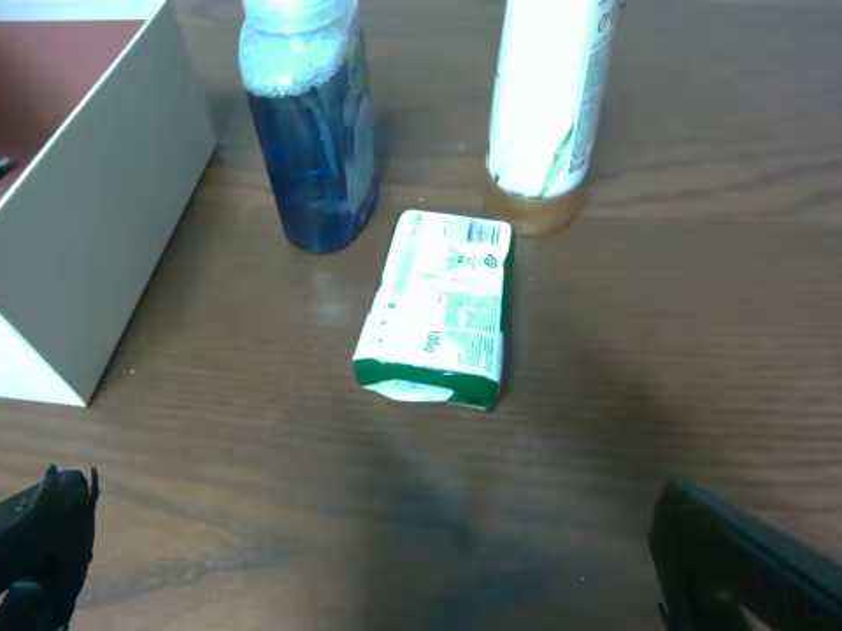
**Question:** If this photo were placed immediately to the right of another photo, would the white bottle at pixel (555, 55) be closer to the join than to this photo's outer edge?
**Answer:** No

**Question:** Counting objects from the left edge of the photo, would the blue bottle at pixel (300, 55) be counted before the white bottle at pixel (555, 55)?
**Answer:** Yes

